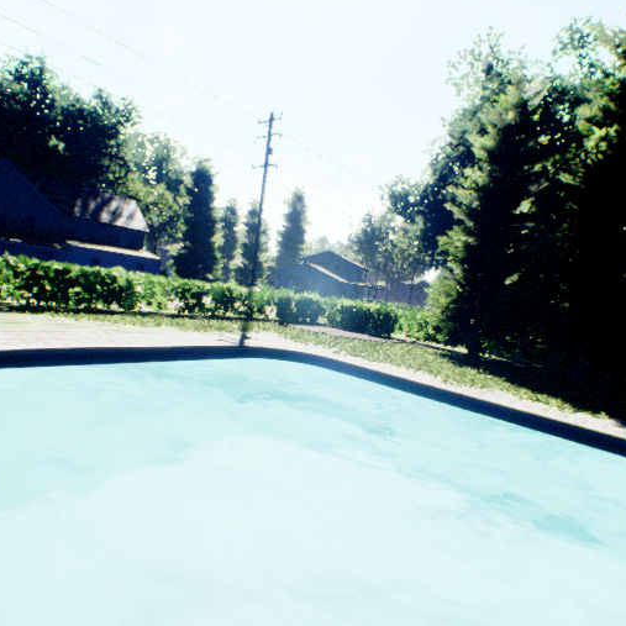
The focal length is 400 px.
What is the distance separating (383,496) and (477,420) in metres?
3.02

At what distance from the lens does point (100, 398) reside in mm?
9783

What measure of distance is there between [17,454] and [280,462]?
20.3ft

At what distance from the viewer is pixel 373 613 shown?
5641 mm

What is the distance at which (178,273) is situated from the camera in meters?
48.3

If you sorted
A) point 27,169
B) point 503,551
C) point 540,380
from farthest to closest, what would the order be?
point 27,169 > point 540,380 > point 503,551

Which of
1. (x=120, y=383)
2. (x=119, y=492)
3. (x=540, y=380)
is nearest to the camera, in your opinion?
(x=119, y=492)

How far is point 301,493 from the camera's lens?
9.32 m

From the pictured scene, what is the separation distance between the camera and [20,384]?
8521 mm

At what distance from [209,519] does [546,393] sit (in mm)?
10021

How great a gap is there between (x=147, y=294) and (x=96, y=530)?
1240 centimetres

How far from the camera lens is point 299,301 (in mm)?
25480

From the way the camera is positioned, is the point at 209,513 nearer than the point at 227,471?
Yes

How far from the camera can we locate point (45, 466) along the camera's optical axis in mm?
9037

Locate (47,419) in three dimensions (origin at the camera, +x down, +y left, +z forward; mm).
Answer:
(2455, 6031, 8979)

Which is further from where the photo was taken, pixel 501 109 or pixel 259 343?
pixel 501 109

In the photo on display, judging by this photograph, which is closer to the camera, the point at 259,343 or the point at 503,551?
the point at 503,551

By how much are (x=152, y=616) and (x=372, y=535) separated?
426cm

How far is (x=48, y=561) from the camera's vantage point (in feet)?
20.5

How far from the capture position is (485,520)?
8.71 m

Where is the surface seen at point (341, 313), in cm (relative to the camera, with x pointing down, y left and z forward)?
(11, -189, 2595)

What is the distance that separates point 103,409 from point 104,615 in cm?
547

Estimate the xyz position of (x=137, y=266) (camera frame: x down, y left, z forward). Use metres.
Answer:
(-5.49, 21.40, 49.49)
